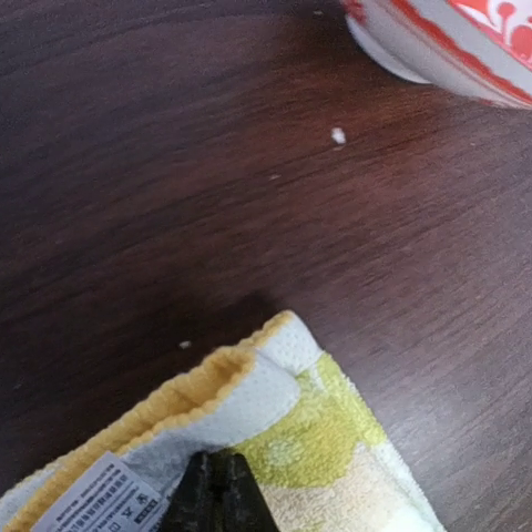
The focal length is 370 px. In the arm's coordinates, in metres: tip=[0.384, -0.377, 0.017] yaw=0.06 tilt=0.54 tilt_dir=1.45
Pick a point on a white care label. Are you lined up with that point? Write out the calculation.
White care label: at (109, 499)
Spot straight below the gripper: (219, 470)
Gap right in the picture ≈ -0.027 m
Gap up in the picture ≈ -0.001 m
Picture right, in the arm's axes = (cos(yaw), sin(yaw)) = (cos(0.06), sin(0.06)) = (0.998, 0.060)
Picture up, in the arm's axes = (-sin(yaw), cos(yaw)) = (-0.060, 0.998)
Move = gap right × picture right + gap up × picture up = -0.027 × (0.998, 0.060) + (-0.001) × (-0.060, 0.998) = (-0.027, -0.003) m
Target = tip + move = (0.384, -0.377) + (-0.027, -0.003) = (0.357, -0.380) m
Length of the move = √((-0.027)² + (-0.003)²) = 0.027 m
Lined up (within 0.02 m)? 0.027 ≥ 0.02, so no
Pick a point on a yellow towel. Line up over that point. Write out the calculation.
Yellow towel: at (270, 398)
Spot straight below the gripper: (219, 470)
Gap right in the picture ≈ 0.011 m
Gap up in the picture ≈ 0.023 m
Picture right, in the arm's axes = (cos(yaw), sin(yaw)) = (cos(0.06), sin(0.06)) = (0.998, 0.060)
Picture up, in the arm's axes = (-sin(yaw), cos(yaw)) = (-0.060, 0.998)
Move = gap right × picture right + gap up × picture up = 0.011 × (0.998, 0.060) + 0.023 × (-0.060, 0.998) = (0.010, 0.024) m
Target = tip + move = (0.384, -0.377) + (0.010, 0.024) = (0.394, -0.353) m
Length of the move = √(0.010² + 0.024²) = 0.026 m
Lined up already (within 0.02 m)? 0.026 ≥ 0.02, so no
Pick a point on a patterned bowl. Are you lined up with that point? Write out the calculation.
Patterned bowl: at (488, 50)
Spot straight below the gripper: (219, 470)
Gap right in the picture ≈ 0.053 m
Gap up in the picture ≈ 0.098 m
Picture right, in the arm's axes = (cos(yaw), sin(yaw)) = (cos(0.06), sin(0.06)) = (0.998, 0.060)
Picture up, in the arm's axes = (-sin(yaw), cos(yaw)) = (-0.060, 0.998)
Move = gap right × picture right + gap up × picture up = 0.053 × (0.998, 0.060) + 0.098 × (-0.060, 0.998) = (0.047, 0.101) m
Target = tip + move = (0.384, -0.377) + (0.047, 0.101) = (0.431, -0.276) m
Length of the move = √(0.047² + 0.101²) = 0.111 m
Lined up (within 0.02 m)? 0.111 ≥ 0.02, so no
